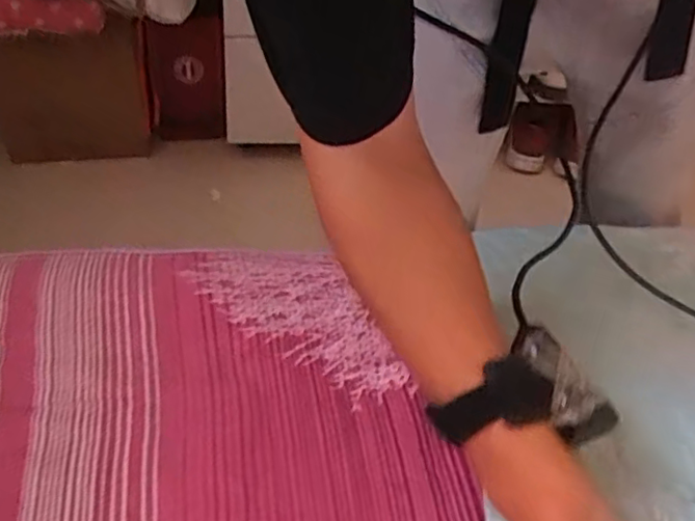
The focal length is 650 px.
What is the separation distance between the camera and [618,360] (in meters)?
0.50

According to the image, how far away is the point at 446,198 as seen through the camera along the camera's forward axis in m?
0.37

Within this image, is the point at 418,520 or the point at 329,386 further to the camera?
the point at 329,386

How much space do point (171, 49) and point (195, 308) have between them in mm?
892

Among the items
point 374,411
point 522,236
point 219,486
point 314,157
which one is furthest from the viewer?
point 522,236

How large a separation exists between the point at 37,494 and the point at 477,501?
0.31 meters

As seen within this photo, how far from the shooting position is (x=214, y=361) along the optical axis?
520 mm

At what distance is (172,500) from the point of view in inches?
17.34

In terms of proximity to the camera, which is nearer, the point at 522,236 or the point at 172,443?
the point at 172,443

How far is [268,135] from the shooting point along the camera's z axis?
1450 mm

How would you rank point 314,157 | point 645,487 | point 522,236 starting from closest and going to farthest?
point 314,157
point 645,487
point 522,236

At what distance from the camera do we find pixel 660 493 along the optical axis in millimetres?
409

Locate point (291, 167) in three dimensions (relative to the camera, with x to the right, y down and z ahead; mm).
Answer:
(-128, -208, 1478)

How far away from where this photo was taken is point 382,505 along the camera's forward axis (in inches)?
18.12

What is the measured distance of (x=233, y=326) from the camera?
1.782ft

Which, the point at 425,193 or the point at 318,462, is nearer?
the point at 425,193

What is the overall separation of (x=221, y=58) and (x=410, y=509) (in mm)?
1100

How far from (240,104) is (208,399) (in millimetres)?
963

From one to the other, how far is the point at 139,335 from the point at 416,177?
282 mm

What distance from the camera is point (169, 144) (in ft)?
4.27

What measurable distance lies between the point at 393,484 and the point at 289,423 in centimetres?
8.9

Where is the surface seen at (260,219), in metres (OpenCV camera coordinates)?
(-0.192, -0.089, 1.424)

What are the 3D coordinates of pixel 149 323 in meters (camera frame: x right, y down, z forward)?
(-0.166, 0.052, 0.531)
